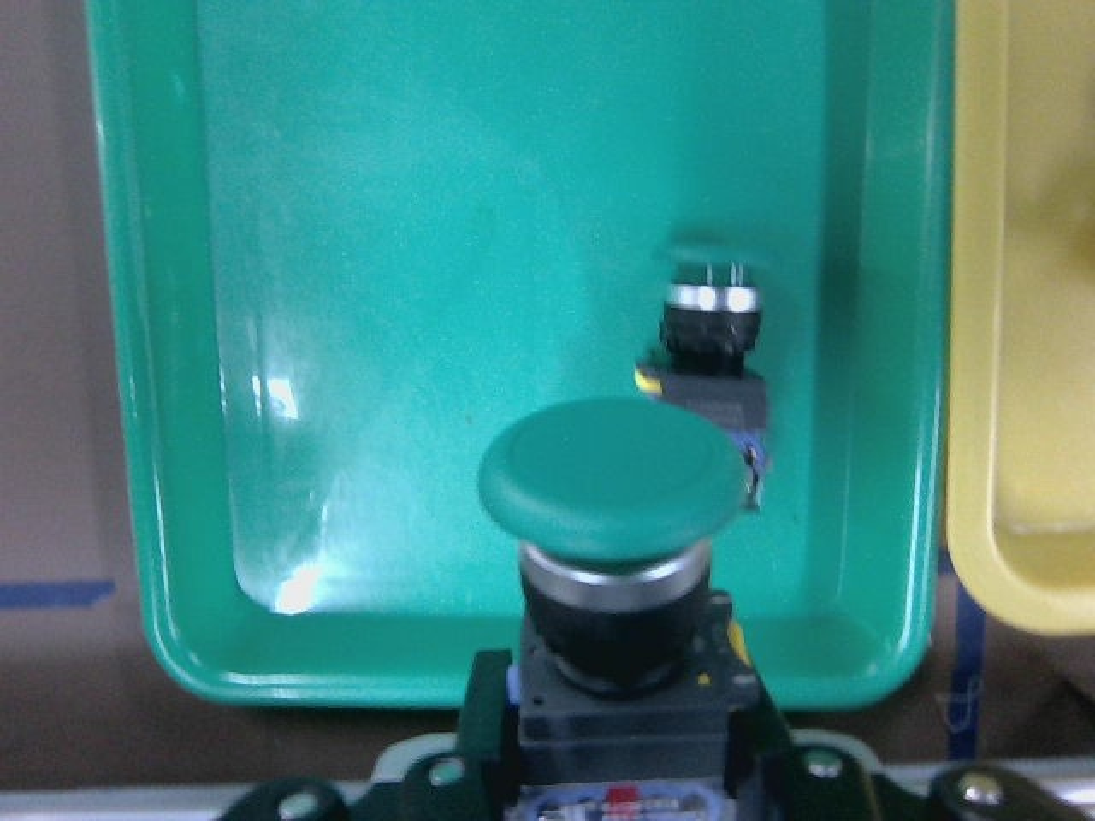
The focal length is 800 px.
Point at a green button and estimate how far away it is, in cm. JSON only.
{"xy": [594, 479], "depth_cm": 11.6}
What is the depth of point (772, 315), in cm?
25.9
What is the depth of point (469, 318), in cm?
25.9
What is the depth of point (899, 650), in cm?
25.1
